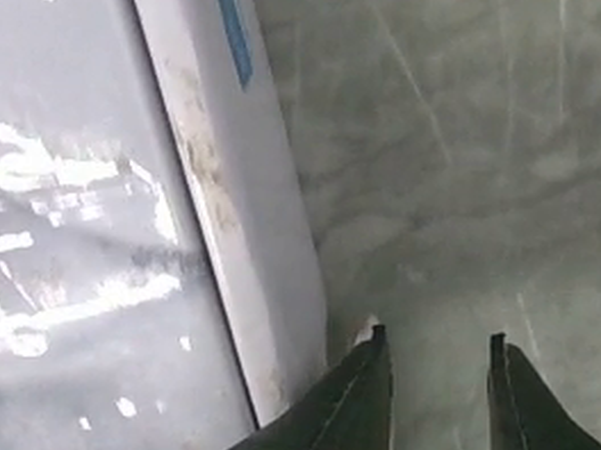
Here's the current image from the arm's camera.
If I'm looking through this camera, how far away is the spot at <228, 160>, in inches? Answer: About 4.4 inches from the camera.
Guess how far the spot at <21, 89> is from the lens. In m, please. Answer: Around 0.108 metres.
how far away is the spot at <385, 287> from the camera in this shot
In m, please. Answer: Depth: 0.184 metres.
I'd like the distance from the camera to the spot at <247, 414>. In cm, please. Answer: Close to 11.7 centimetres.
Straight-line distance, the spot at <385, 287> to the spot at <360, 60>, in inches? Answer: About 1.8 inches, straight-line.
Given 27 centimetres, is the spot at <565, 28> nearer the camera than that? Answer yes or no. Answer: yes
